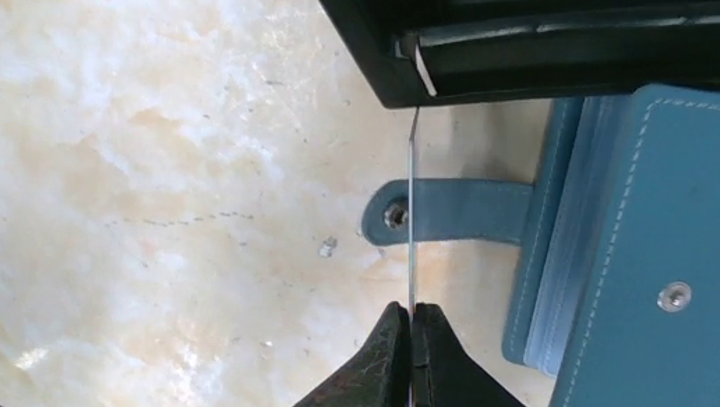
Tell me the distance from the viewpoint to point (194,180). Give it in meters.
I'd say 0.236 meters.

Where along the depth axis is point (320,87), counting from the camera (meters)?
0.207 meters or so.

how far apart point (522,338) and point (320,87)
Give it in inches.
approx 4.3 inches

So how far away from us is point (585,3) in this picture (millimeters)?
Roughly 166 millimeters from the viewpoint.

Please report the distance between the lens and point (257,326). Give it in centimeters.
It's about 24.5 centimeters away.

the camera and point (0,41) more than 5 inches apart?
Yes

